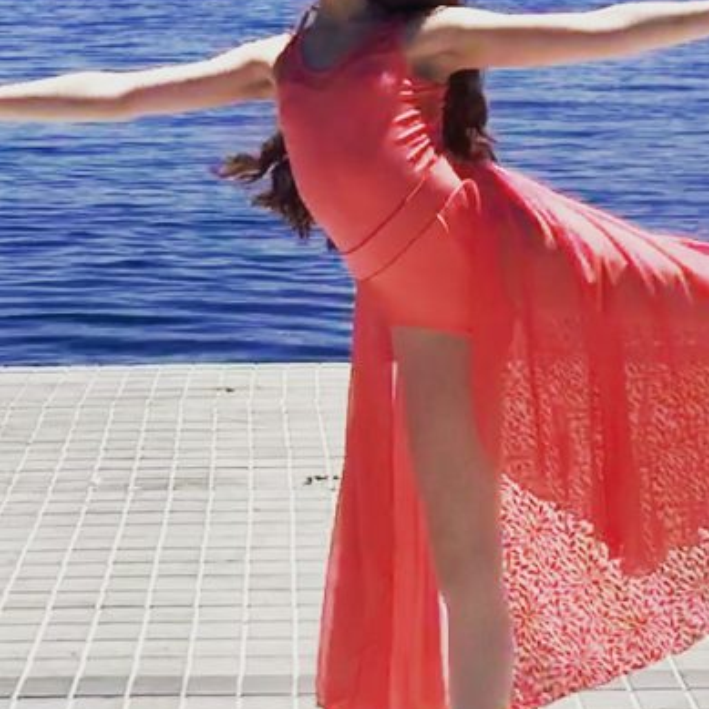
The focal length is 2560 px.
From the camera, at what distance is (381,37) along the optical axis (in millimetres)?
4041

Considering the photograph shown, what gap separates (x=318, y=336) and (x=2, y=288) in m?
3.22

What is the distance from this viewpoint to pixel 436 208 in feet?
13.2

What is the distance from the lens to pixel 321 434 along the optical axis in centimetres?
856

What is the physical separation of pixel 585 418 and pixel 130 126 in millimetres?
30741

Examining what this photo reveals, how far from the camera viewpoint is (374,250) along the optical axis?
4.06 metres

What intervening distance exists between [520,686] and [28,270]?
15.9m

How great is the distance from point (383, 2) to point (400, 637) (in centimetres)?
109

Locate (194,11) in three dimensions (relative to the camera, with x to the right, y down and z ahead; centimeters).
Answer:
(-401, -857, 6453)

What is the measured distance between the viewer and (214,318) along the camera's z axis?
683 inches

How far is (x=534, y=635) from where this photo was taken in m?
4.29

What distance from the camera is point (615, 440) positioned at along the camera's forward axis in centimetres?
427

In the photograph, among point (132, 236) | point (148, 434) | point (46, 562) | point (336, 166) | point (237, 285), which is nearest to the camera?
point (336, 166)

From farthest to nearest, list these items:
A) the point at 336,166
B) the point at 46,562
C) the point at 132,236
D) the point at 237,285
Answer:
the point at 132,236
the point at 237,285
the point at 46,562
the point at 336,166

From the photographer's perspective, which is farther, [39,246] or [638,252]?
[39,246]

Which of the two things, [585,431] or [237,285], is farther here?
[237,285]

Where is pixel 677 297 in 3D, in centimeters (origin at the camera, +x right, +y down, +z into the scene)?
(54, -9, 425)

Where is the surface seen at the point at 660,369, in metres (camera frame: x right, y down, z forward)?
(0.51, 0.02, 4.27)

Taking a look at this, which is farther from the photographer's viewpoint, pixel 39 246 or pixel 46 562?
pixel 39 246

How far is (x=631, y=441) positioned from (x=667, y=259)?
12.2 inches

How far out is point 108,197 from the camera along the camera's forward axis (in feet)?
83.3

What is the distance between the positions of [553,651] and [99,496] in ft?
11.5

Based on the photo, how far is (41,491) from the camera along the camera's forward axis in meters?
7.69
